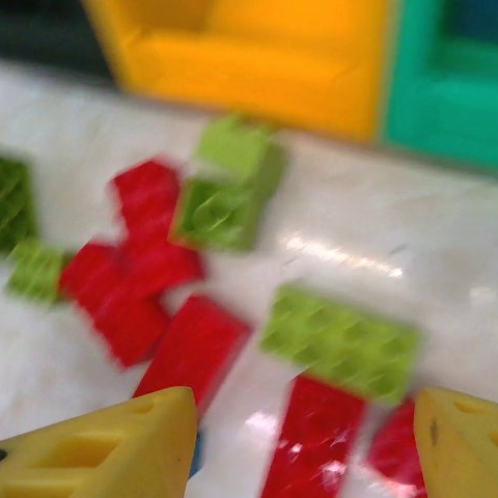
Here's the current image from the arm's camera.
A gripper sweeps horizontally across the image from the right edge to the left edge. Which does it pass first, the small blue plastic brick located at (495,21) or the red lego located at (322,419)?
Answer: The small blue plastic brick.
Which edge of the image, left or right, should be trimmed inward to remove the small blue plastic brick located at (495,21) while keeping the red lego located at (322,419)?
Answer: Right.
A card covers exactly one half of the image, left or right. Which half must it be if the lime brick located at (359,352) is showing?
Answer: Left.
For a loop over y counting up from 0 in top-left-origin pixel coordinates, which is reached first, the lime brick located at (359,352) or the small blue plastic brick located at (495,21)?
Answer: The small blue plastic brick.
